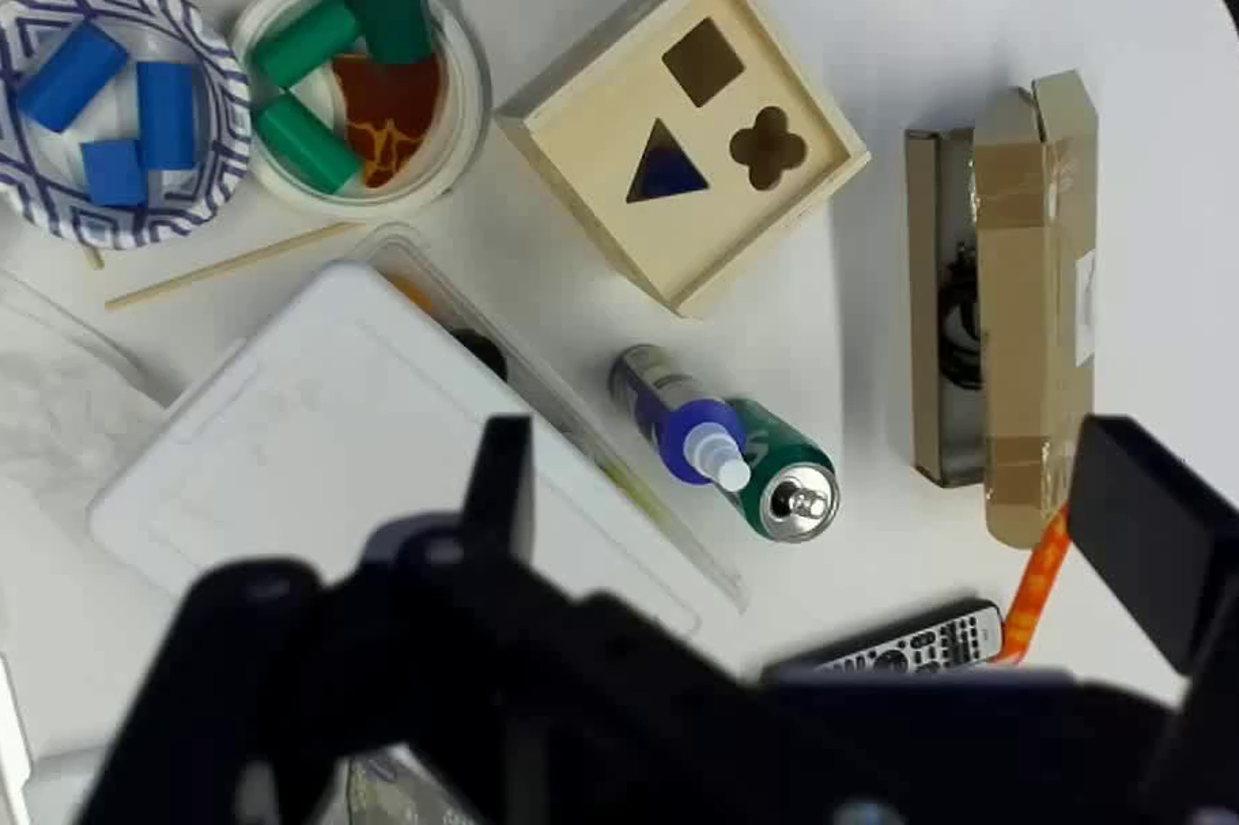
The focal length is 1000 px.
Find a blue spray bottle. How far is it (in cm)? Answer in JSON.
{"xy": [692, 428], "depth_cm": 55.2}
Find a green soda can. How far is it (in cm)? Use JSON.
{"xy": [789, 500], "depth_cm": 63.2}
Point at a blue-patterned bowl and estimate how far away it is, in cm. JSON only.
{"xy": [22, 154], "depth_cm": 56.6}
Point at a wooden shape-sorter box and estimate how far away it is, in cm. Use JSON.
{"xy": [687, 140], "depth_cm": 53.4}
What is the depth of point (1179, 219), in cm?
79.7
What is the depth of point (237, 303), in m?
0.630
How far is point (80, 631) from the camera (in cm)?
65.8
